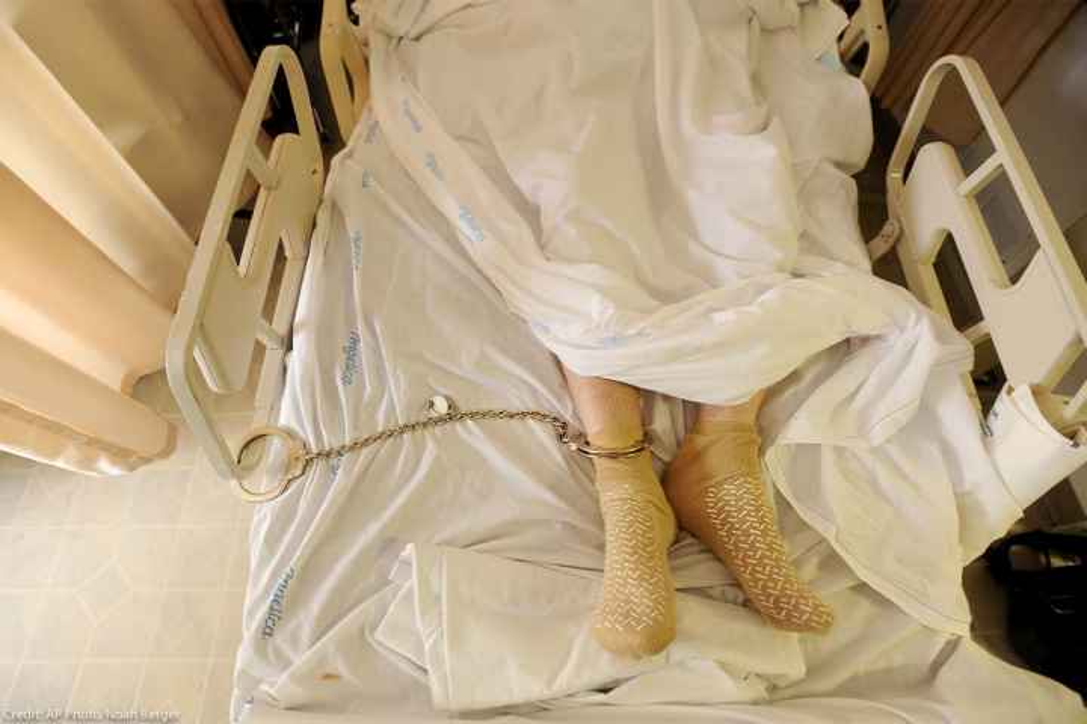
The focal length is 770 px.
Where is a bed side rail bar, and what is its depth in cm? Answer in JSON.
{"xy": [248, 278], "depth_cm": 91.9}
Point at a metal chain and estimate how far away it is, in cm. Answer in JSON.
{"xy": [403, 429], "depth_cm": 92.9}
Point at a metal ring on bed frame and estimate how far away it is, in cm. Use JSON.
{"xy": [289, 472], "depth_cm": 89.9}
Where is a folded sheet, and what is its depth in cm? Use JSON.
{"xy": [556, 646], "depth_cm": 80.1}
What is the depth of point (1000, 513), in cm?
83.8
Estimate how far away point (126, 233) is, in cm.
117.1
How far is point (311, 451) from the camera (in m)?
0.91
